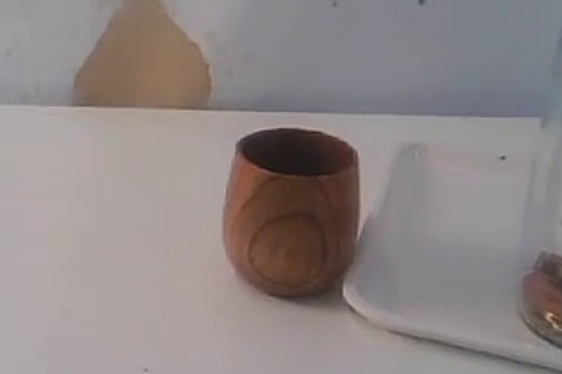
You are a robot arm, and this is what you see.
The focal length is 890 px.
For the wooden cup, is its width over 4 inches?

no

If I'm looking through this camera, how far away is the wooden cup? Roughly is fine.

16 inches

